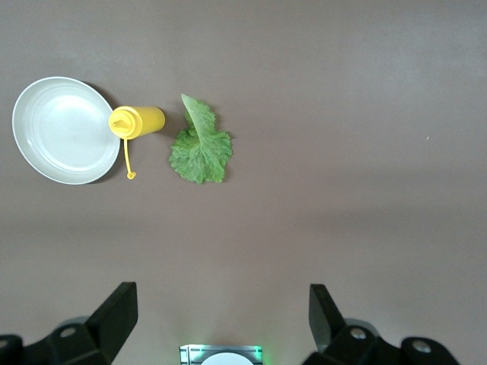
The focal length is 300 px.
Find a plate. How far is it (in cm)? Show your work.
Position in the image: (63, 134)
Edge pixels: (51, 78), (78, 184)
Apparent span = √((78 - 51)² + (184 - 78)²) = 109 px
Actual span ≈ 19.8 cm
Depth = focal length × actual span / apparent span = 300 × 19.8 / 109 = 54.5 cm
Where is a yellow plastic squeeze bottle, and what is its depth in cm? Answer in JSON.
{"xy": [129, 122], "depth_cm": 41.0}
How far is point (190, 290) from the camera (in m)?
0.656
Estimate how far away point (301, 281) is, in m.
0.647
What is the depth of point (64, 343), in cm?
10.0
